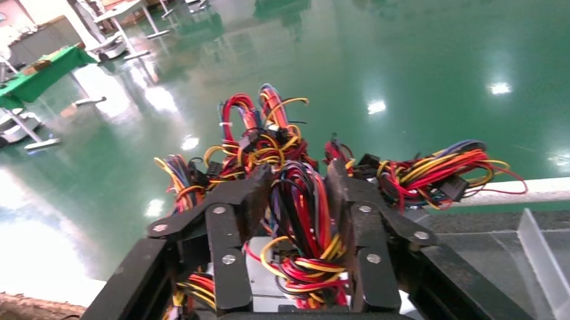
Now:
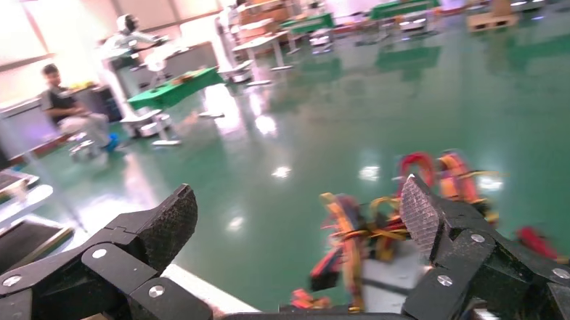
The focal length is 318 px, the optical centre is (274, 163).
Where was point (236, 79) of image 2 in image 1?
[109, 55]
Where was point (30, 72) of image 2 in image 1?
out of view
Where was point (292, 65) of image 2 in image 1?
[170, 29]
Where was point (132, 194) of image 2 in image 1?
[13, 212]
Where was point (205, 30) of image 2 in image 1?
[54, 2]
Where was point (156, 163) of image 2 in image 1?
[37, 169]
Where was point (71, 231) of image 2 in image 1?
out of view
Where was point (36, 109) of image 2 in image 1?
out of view
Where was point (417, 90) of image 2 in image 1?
[296, 34]
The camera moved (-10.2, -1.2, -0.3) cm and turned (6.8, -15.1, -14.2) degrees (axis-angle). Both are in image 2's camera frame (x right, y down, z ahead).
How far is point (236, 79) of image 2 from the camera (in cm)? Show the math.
In image 1: (109, 55)
Lens distortion: small
Corrected for the turn = (109, 55) rotated by (-6.8, 15.1, 14.2) degrees = (230, 79)
Disparity in x = 230 - 236 = -6 px, too small to triangulate
Depth ≈ 633.4 cm
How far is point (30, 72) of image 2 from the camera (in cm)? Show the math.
In image 1: out of view, so can't triangulate
Depth ≈ 551.8 cm
